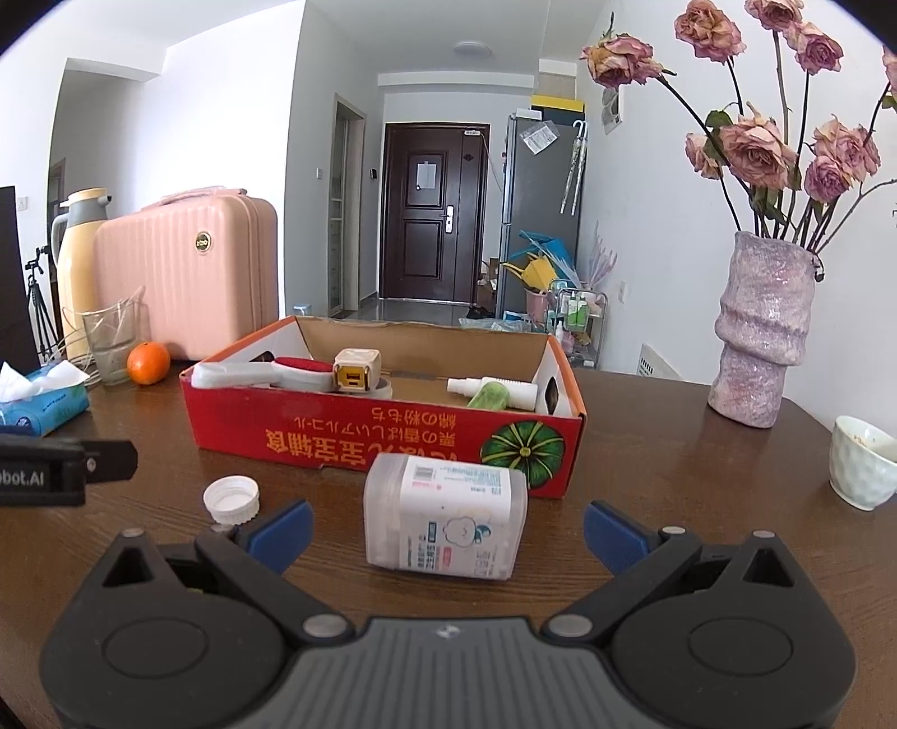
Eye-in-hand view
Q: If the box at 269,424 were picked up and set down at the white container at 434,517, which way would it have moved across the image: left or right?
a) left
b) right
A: b
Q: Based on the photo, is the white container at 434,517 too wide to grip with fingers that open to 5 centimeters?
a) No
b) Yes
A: b
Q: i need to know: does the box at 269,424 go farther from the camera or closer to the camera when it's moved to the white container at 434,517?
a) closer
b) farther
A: a
